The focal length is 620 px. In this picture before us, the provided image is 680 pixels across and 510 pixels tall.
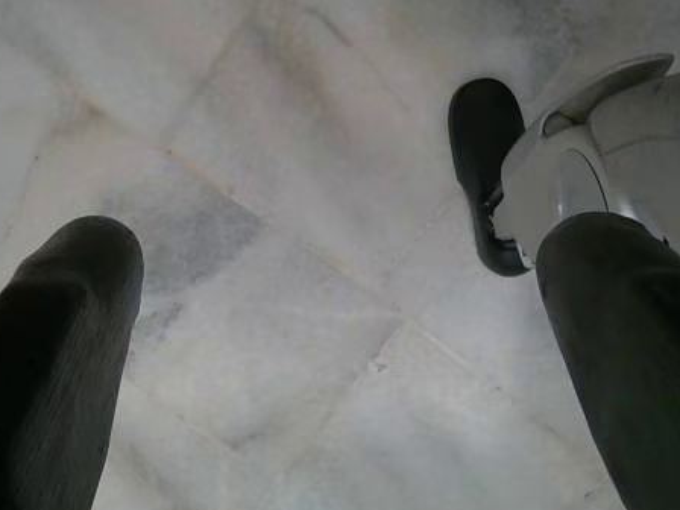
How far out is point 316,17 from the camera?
1.879ft

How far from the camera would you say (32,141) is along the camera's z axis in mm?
617

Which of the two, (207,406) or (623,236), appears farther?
(207,406)

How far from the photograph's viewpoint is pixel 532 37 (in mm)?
566

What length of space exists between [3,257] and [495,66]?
546 mm

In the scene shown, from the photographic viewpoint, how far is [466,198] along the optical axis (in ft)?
1.943

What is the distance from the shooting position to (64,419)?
67 millimetres

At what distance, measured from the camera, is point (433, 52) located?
1.883ft

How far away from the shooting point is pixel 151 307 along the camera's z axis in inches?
25.55

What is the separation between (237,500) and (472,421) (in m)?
0.271

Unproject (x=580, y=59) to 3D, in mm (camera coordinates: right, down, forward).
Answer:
(219, -178, 568)

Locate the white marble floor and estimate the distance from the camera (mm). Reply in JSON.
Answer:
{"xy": [261, 126], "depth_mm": 599}

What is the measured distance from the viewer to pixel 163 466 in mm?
689

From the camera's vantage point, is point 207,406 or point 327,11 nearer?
point 327,11

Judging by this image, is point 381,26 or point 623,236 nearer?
point 623,236

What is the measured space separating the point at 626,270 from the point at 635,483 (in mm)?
27

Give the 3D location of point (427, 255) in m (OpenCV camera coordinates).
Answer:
(0.085, 0.000, 0.616)

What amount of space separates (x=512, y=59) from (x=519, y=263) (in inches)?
7.43
